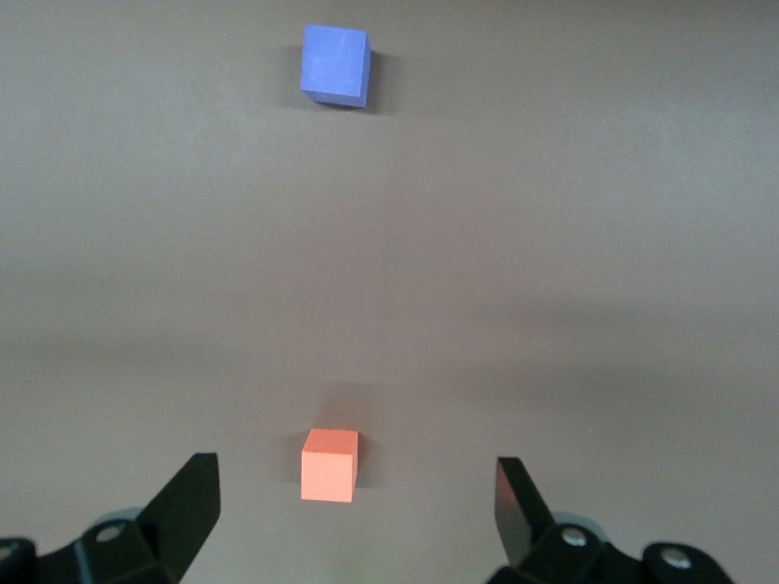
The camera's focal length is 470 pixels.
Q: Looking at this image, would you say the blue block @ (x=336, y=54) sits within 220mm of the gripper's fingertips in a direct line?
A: no
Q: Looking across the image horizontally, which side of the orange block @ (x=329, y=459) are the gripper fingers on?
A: right
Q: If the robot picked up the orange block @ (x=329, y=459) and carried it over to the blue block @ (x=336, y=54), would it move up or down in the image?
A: up
